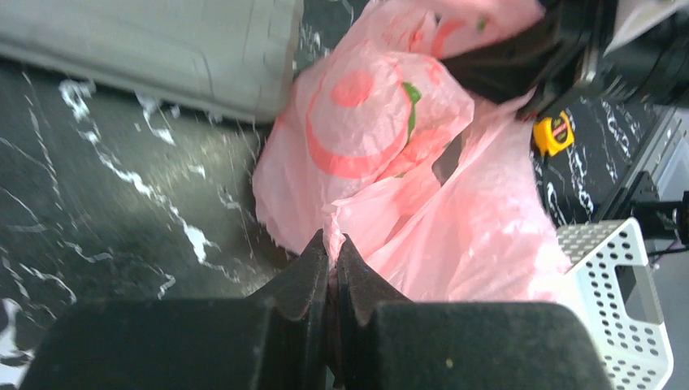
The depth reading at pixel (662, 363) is 438 mm.
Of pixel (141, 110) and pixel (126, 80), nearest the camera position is pixel (126, 80).
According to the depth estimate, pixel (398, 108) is 201 mm from the camera.
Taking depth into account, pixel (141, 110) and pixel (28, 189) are 85 mm apart.
